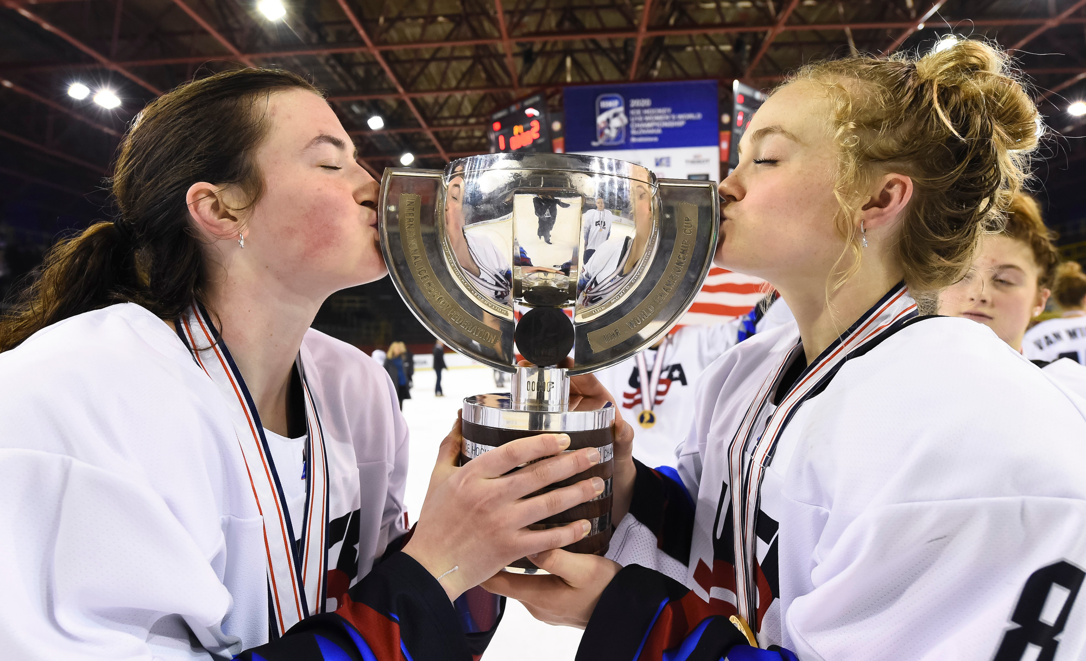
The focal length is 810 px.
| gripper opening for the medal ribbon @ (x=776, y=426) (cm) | 4 |
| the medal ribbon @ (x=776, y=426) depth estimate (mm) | 747 |
